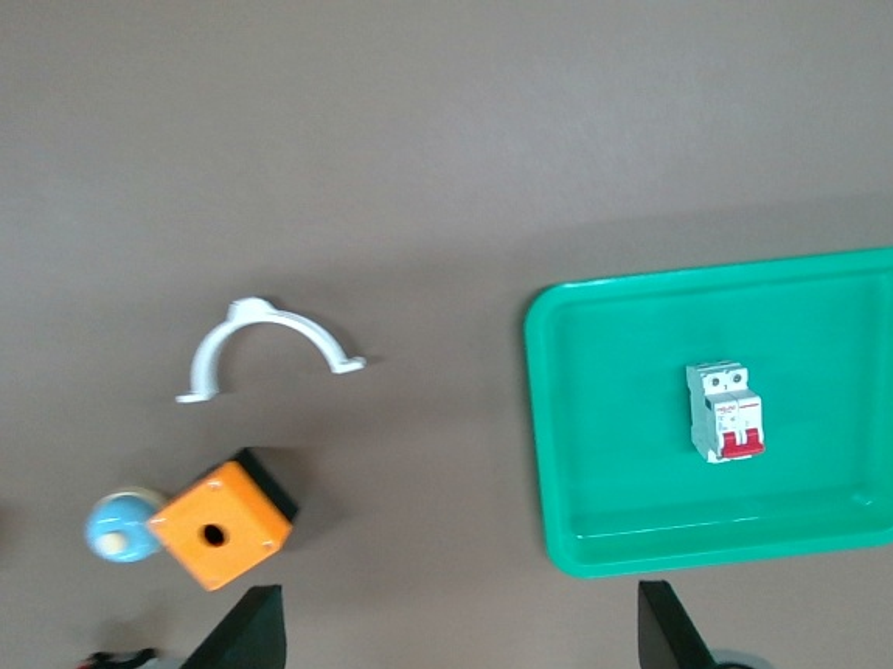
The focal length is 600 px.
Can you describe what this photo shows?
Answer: A green tray on the right holds a small white circuit breaker with a red switch. To the left are a white curved bracket, an orange and black box with a hole in it, and a round blue object with a pale knob. Two dark gripper fingers reach in from the bottom edge, and a dark object is partly visible at the lower left.
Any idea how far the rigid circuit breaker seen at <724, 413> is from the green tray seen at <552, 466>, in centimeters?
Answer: About 14.3 centimetres.
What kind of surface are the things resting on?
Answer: They are on a plain, smooth, grey-brown surface.
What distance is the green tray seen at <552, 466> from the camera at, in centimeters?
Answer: About 50.3 centimetres.
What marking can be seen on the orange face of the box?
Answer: It has a round dark hole near its middle.
